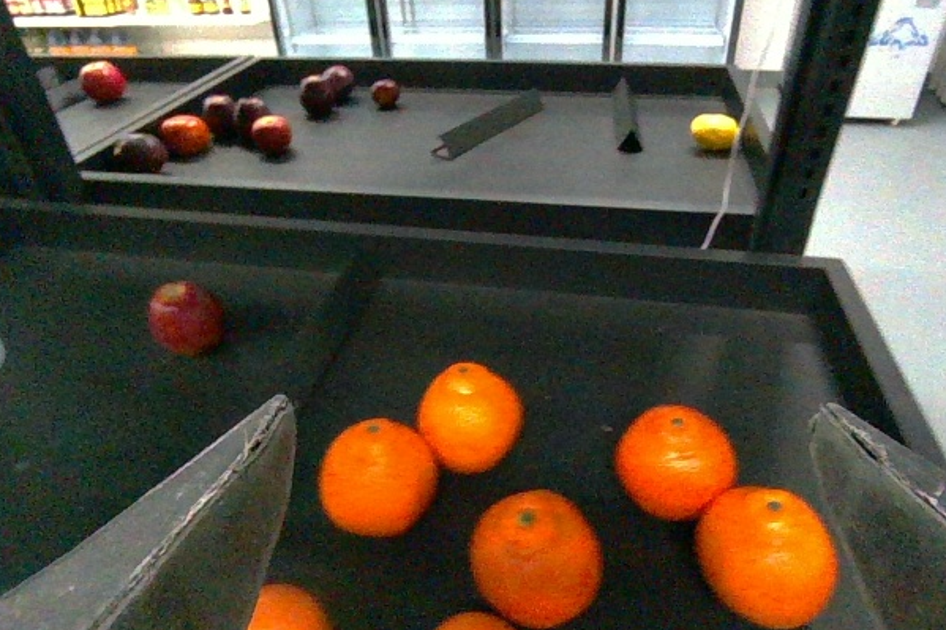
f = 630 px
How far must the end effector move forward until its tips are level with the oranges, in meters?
~0.19 meters

